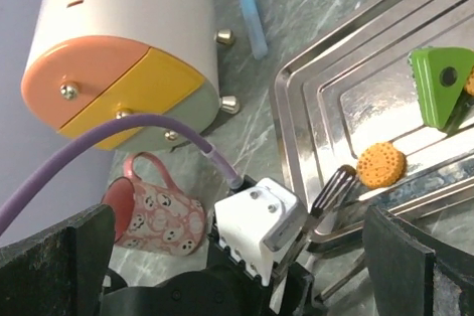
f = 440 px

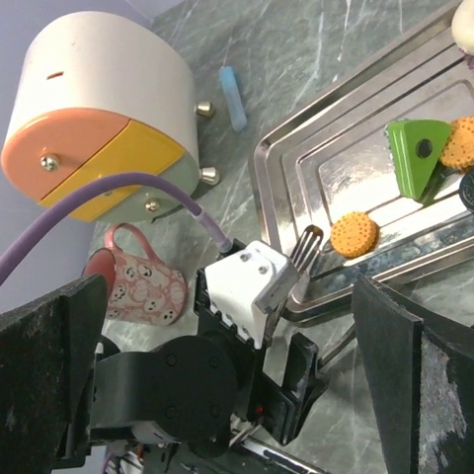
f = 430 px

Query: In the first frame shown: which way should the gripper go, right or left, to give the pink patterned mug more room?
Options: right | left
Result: right
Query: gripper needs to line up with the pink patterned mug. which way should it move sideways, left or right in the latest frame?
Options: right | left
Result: left
